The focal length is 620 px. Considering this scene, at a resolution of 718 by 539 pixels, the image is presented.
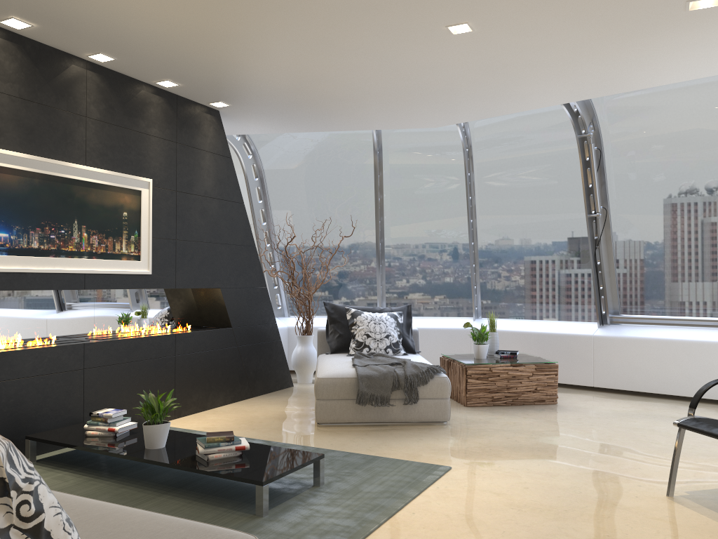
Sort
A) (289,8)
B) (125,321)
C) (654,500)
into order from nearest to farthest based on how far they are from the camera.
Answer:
(654,500), (289,8), (125,321)

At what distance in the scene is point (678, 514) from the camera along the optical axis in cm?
325

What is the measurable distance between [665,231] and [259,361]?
458 centimetres

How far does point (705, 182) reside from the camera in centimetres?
633

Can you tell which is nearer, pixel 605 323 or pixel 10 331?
pixel 10 331

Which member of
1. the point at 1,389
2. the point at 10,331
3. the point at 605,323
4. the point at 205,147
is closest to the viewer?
the point at 1,389

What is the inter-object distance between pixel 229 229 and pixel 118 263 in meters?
1.47

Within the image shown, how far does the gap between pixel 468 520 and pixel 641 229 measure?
477cm

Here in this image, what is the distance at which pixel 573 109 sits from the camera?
22.0ft

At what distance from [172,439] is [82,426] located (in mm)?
845

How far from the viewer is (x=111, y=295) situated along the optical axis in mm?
5372

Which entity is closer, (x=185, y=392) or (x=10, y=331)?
(x=10, y=331)

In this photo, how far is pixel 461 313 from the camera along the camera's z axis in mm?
8451

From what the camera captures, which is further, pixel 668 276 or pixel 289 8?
pixel 668 276

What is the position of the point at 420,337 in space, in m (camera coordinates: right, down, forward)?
(0.79, 0.87, 8.00)

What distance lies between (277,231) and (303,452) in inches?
198

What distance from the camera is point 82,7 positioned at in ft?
12.5

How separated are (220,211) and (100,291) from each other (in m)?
1.40

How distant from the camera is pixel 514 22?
4031 mm

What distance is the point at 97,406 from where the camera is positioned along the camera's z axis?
4.77 m

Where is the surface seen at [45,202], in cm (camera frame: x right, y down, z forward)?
(-221, -47, 438)

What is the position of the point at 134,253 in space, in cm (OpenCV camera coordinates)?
(-184, -13, 511)

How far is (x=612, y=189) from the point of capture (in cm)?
690
